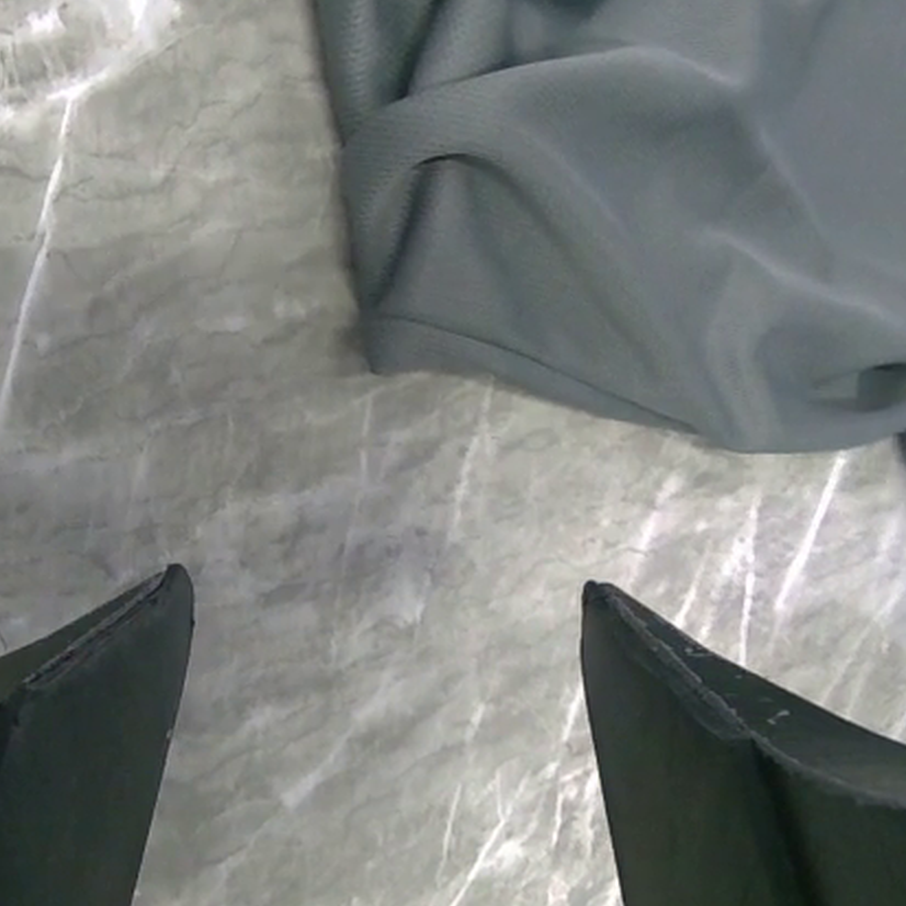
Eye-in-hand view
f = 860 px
Input: Sideways, where's the t-shirt @ [729, 207] compared to the fingertips, in cm?
Output: right by 9 centimetres
Input: what is distance of the t-shirt @ [729, 207] to the camera
Answer in cm.
Output: 23 centimetres
